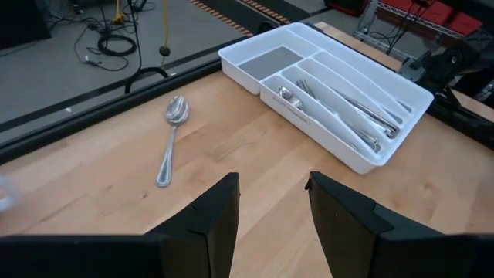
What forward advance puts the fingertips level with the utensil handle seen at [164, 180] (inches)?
approx. 9.0 inches

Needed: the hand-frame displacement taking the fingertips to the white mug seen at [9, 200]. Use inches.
left by 11.6 inches / down by 4.3 inches / forward by 6.1 inches

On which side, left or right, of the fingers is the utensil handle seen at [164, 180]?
left

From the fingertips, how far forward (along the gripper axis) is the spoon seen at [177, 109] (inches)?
approx. 13.3 inches

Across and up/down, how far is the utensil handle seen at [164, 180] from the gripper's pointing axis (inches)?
left by 5.4 inches / down by 4.9 inches

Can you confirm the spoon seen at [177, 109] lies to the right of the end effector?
no

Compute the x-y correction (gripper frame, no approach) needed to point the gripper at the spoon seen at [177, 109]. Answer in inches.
left by 5.4 inches / down by 1.7 inches

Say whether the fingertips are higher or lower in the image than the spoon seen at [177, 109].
lower

